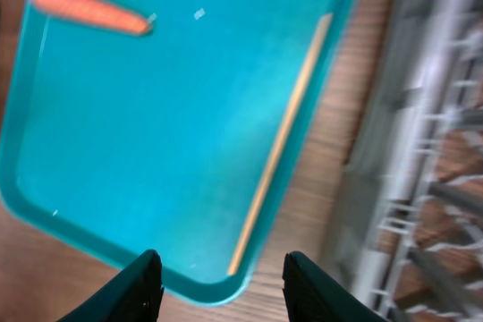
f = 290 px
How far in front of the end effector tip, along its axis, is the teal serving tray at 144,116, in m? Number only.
0.202
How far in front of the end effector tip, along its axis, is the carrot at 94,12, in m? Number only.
0.225
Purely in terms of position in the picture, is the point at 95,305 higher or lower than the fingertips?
lower
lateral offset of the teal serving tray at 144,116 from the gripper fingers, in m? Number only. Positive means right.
-0.077
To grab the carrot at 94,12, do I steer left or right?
left
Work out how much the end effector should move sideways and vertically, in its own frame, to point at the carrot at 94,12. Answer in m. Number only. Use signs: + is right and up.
[-0.119, 0.084]
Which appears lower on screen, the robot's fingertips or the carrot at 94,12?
the robot's fingertips
